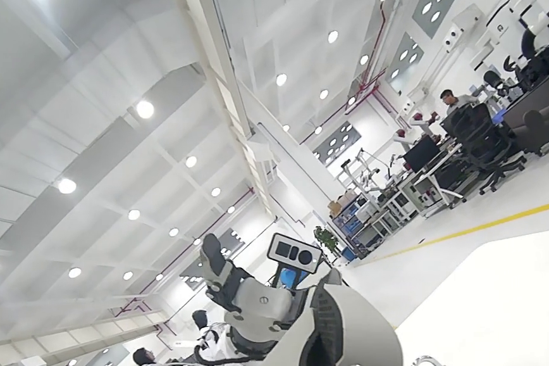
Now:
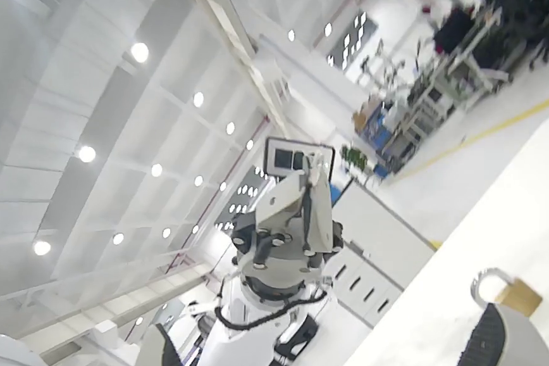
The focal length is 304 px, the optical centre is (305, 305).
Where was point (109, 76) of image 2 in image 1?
[110, 122]
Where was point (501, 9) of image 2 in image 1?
[460, 144]
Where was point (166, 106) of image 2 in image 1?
[158, 161]
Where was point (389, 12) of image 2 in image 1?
[371, 128]
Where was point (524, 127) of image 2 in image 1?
[467, 239]
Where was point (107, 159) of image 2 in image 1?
[86, 195]
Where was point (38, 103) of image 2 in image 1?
[33, 130]
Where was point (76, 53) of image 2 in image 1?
[84, 96]
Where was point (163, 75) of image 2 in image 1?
[162, 134]
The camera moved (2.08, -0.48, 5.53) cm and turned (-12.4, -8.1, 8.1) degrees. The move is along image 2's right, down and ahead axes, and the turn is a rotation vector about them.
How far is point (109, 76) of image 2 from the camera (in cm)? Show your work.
Match in image 1: (110, 122)
Lens distortion: too large to triangulate
Depth by eye ~ 288.2 cm
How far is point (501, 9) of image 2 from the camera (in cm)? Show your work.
Match in image 1: (460, 144)
Lens distortion: too large to triangulate
Depth by eye ~ 294.8 cm
